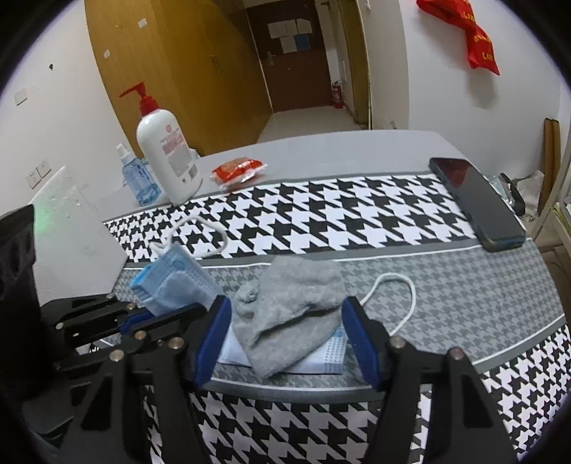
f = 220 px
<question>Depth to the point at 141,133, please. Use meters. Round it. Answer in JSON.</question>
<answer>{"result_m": 0.22}</answer>
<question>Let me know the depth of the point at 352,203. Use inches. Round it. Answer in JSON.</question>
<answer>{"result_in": 9}</answer>
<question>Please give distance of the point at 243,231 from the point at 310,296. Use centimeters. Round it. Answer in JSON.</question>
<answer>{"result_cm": 13}</answer>
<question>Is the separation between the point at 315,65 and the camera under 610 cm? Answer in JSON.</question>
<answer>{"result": true}</answer>
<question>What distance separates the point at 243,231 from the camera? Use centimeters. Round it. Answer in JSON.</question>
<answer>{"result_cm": 23}</answer>
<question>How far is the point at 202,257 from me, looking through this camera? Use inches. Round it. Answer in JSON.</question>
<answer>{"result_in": 9}</answer>
